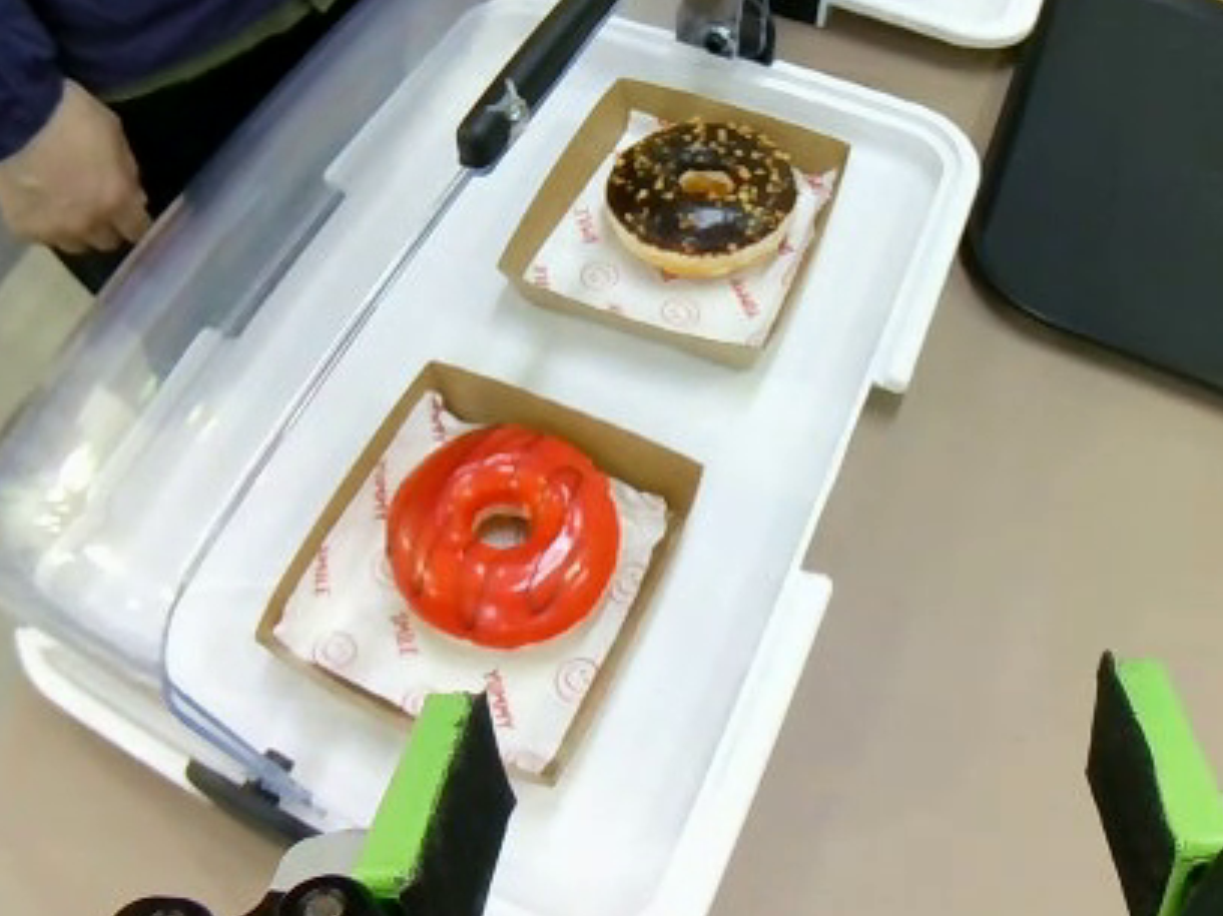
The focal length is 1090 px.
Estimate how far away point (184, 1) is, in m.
0.573
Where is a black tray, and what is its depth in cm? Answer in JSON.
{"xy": [1188, 193], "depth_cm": 58.9}
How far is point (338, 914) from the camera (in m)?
0.092
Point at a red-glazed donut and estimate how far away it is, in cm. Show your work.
Location: (488, 596)
Endpoints: (396, 500), (612, 573)
Size in the image = √((612 − 396)² + (573 − 500)²) = 228 px
Real size ≈ 8.9 cm
Distance = focal length × real size ÷ size in the image = 1090 × 8.9 ÷ 228 = 42.5 cm
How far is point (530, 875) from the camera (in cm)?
36.8
